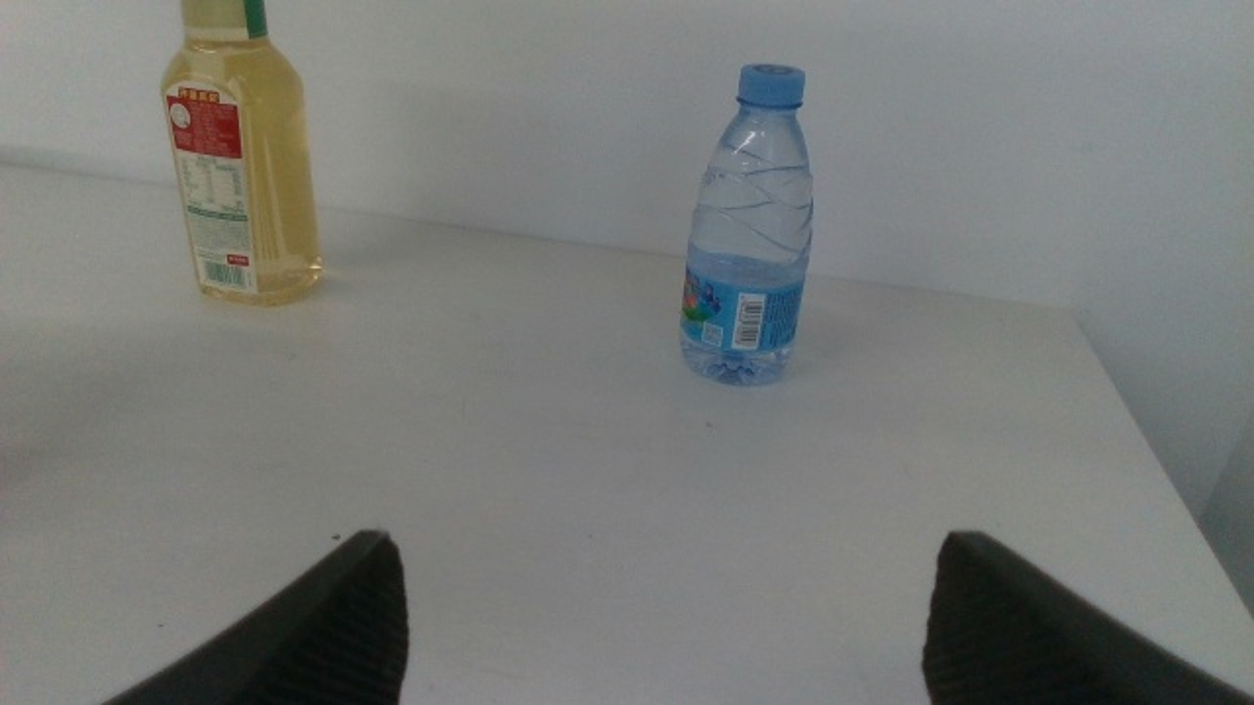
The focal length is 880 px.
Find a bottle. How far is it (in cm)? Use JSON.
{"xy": [755, 202], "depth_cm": 44.7}
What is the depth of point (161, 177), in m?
0.70
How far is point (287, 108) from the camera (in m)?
0.49
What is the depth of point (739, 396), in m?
0.49
